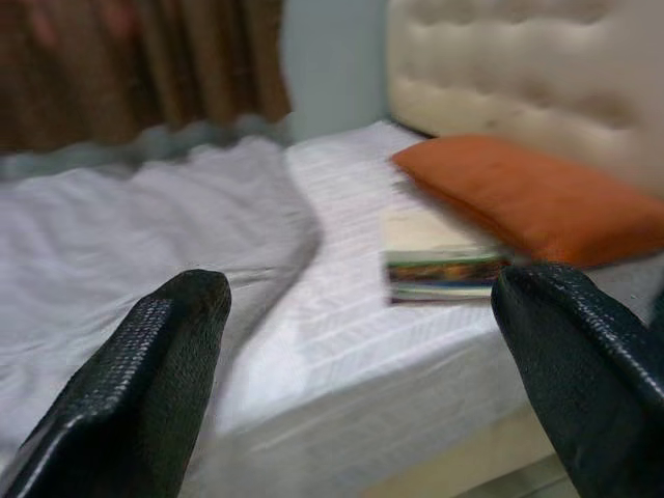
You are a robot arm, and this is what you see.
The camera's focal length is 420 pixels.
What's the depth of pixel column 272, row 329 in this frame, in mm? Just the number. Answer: 579
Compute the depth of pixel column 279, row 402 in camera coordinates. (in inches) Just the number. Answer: 19.6
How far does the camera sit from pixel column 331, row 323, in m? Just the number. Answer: 0.586
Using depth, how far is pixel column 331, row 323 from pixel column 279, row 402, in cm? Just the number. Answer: 13.2
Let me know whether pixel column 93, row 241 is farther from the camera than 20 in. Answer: yes
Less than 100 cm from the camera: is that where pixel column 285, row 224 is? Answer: yes
